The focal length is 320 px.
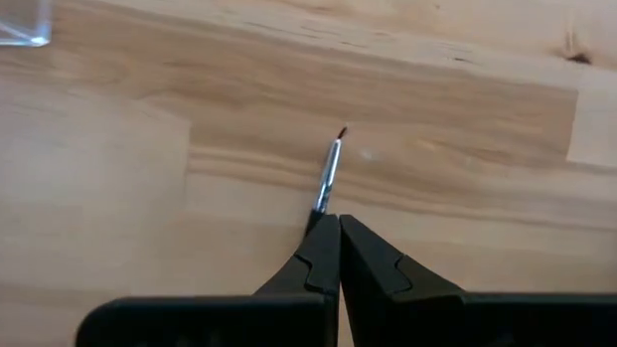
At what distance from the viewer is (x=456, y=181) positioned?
143mm

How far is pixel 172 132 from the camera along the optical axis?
12.9cm

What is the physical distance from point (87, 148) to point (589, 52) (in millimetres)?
221

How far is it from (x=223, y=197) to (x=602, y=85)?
18.0 cm

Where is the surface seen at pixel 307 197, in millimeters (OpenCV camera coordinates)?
(0, 10, 136)

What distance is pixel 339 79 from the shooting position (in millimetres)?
134

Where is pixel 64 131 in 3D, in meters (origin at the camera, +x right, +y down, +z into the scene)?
(-0.094, -0.016, 0.124)

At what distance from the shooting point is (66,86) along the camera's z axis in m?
0.12

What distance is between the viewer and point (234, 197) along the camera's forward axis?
0.437ft

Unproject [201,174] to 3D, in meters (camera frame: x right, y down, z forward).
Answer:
(-0.043, 0.000, 0.131)

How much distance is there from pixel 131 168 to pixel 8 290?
0.07m

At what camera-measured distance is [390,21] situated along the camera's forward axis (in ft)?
0.44

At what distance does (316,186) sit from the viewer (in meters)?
0.14

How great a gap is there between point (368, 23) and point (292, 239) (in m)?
0.10

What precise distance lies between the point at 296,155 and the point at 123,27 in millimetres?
83

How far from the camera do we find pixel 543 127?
0.15m

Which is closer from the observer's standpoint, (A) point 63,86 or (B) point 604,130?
(A) point 63,86

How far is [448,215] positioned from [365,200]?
0.129ft

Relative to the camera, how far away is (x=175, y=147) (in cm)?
12.9

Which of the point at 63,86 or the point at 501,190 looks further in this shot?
the point at 501,190
